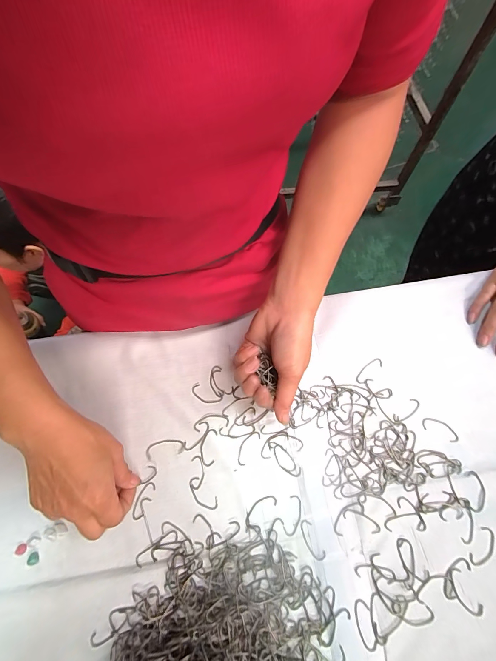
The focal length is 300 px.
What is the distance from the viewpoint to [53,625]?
27.4cm

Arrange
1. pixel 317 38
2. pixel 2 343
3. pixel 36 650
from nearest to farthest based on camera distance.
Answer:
pixel 317 38, pixel 2 343, pixel 36 650

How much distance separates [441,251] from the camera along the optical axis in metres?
0.57

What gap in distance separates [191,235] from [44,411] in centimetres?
18.6

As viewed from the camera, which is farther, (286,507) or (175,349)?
(175,349)

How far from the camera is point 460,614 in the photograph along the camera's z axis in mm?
278

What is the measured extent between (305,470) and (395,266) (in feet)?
3.94

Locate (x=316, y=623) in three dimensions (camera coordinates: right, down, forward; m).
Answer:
(0.063, 0.269, 0.273)

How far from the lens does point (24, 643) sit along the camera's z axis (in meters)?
0.27

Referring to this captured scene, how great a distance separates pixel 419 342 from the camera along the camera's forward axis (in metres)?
0.37

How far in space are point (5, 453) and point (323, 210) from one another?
1.371 ft

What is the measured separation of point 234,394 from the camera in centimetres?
34.7

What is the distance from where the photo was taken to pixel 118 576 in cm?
28.6

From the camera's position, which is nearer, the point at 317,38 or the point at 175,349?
the point at 317,38

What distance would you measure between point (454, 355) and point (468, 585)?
232 mm

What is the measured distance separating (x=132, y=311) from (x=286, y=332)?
158mm

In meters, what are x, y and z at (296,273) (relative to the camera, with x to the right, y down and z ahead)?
(0.046, -0.053, 0.278)

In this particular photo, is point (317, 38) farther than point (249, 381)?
No

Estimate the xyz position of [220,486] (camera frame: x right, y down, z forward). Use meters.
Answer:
(-0.029, 0.165, 0.314)

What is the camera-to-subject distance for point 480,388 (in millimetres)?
351

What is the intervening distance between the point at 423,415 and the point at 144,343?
0.34 m

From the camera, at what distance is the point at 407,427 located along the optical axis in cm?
33.4

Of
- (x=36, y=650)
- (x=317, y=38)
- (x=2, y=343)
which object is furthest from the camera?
(x=36, y=650)
